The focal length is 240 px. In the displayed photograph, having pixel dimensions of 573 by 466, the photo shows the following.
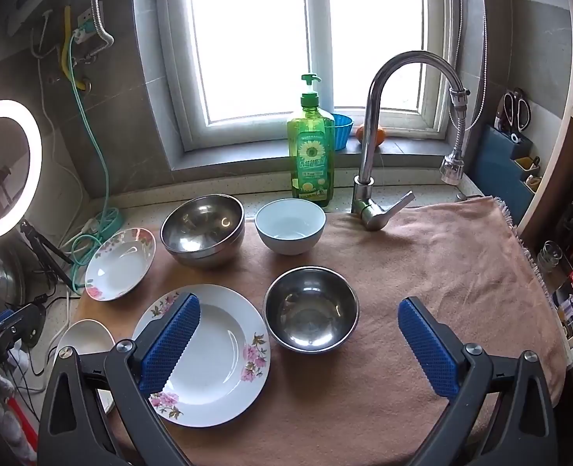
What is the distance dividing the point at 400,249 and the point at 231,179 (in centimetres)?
40.4

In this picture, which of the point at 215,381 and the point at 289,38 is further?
the point at 289,38

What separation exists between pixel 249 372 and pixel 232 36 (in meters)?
0.684

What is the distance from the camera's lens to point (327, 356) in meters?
0.268

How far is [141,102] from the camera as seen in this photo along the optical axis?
411mm

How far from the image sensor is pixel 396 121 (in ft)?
1.957

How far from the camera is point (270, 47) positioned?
1.532ft

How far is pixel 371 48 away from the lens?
0.479m

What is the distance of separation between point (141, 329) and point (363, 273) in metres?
0.342

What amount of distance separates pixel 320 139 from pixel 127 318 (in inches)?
18.01

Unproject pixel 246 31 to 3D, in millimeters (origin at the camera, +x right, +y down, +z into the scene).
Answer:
(-107, -495, 433)

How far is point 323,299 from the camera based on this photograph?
0.975 feet

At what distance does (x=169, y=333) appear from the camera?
0.276 ft

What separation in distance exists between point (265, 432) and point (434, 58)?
21.39 inches

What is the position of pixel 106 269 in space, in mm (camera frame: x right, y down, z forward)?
(-365, 75, 382)

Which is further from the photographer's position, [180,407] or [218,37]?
[218,37]

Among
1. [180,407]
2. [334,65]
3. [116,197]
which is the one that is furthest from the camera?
[116,197]

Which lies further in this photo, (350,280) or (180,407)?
(350,280)

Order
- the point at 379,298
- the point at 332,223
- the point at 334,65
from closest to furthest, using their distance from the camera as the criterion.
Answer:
1. the point at 379,298
2. the point at 332,223
3. the point at 334,65

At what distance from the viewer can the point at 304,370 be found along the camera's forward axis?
0.256 m

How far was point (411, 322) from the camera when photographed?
9.5 cm

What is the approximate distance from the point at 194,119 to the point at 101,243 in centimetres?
41.5

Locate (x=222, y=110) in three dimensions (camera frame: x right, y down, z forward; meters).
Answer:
(-0.179, -0.335, 0.583)
